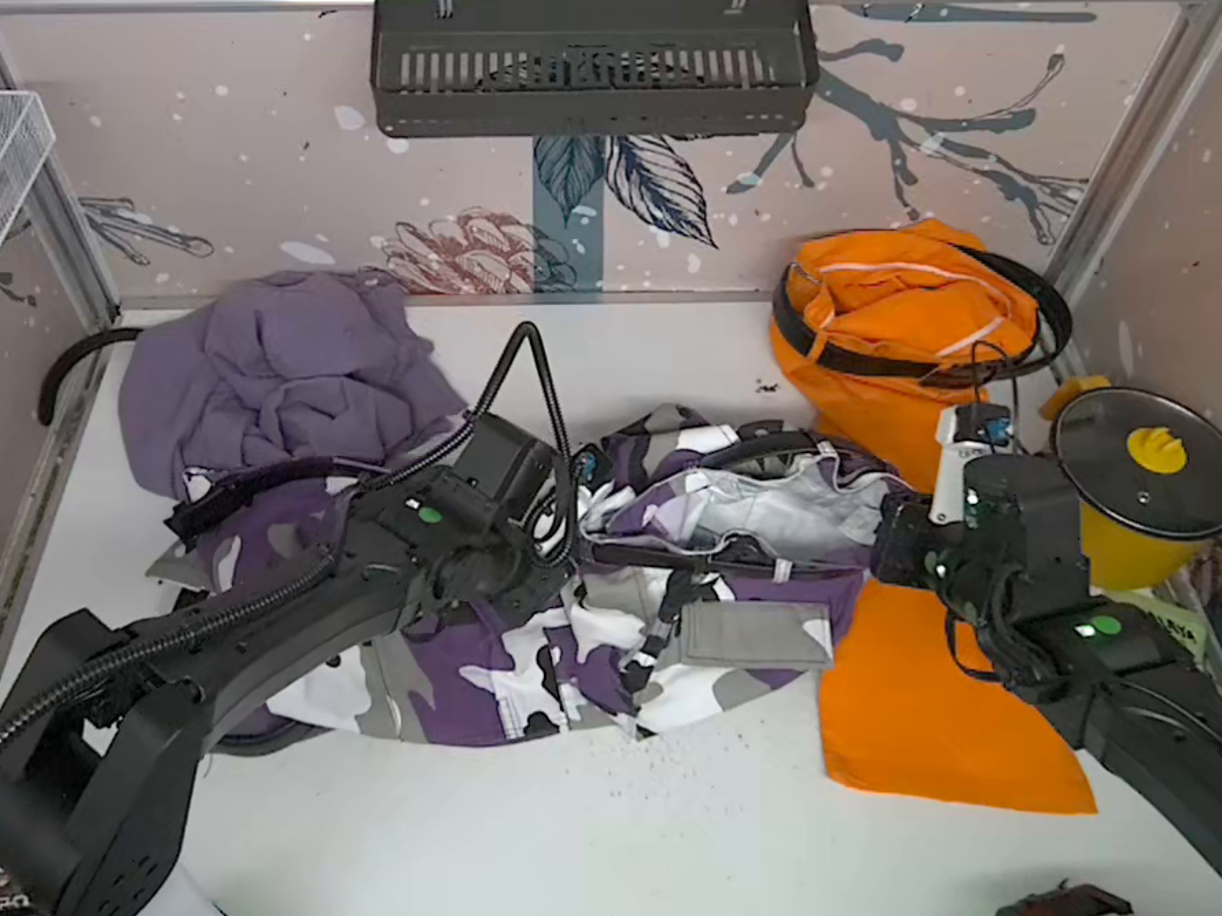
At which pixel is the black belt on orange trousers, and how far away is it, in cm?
(1009, 364), 112.8 cm
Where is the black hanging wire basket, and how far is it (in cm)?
(446, 63), 95.8 cm
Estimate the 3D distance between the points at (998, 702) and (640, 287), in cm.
62.4
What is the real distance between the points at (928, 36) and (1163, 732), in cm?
73.1
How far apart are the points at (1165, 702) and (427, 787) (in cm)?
57.0
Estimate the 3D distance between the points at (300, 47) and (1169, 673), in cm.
90.1
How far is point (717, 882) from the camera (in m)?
0.814
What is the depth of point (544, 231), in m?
1.212
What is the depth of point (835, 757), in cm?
87.1
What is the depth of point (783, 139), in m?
1.122
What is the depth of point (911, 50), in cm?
102.9
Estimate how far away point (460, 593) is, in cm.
65.6
